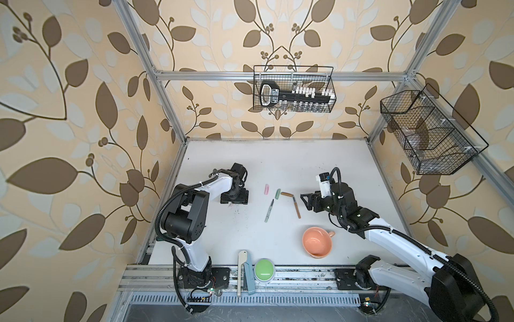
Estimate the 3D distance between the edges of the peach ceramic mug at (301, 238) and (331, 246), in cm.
12.0
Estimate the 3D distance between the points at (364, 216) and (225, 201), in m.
0.536
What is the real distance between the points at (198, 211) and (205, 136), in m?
0.846
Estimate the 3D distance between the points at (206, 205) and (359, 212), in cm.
46.7
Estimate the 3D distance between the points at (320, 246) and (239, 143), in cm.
71.7
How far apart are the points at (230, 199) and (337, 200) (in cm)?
44.1
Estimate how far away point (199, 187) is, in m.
0.545
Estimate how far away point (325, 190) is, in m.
0.734
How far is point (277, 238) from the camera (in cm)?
85.2
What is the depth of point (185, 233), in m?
0.485
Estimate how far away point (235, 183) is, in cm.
71.4
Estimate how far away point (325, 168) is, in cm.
108.9
